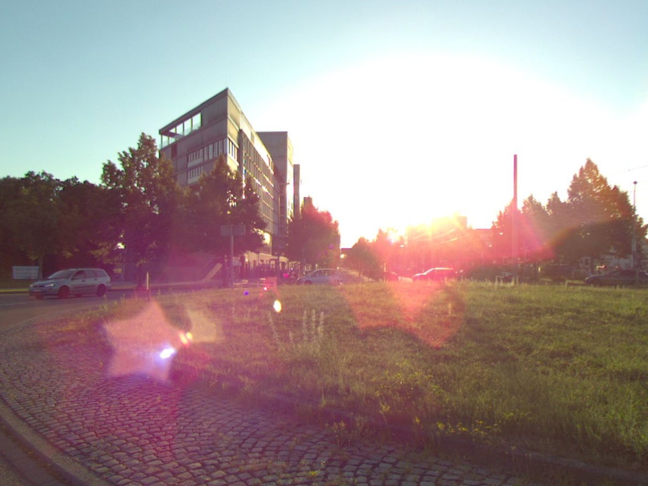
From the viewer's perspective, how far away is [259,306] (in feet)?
50.6

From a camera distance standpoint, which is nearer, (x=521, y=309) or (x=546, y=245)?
(x=521, y=309)

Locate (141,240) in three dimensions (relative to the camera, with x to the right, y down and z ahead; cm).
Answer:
(-1543, -22, 4615)

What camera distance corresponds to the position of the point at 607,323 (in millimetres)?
10673

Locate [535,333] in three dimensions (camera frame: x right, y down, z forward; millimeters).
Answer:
(3433, 1436, 9163)

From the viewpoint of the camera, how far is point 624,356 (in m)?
6.84

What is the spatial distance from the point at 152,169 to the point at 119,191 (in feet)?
12.7

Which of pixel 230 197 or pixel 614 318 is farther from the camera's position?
pixel 230 197

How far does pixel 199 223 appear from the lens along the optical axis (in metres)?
52.1

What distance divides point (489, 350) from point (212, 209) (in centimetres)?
4568

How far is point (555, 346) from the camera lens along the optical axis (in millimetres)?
7740

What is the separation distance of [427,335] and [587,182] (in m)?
68.1

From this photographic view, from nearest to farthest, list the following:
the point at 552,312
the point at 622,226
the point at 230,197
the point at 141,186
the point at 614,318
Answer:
the point at 614,318 → the point at 552,312 → the point at 141,186 → the point at 230,197 → the point at 622,226

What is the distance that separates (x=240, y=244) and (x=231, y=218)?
21.7ft

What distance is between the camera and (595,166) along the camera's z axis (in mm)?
70278

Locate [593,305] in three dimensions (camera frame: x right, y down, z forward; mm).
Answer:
(6347, 1442, 13303)

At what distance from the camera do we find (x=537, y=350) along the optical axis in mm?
7658

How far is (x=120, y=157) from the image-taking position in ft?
162

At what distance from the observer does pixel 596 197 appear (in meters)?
72.5

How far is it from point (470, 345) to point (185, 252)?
42640 mm

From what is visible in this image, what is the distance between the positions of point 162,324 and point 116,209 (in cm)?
3799

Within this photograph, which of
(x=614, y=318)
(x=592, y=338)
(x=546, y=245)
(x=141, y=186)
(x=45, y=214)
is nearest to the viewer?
(x=592, y=338)

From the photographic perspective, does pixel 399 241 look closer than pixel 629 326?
No
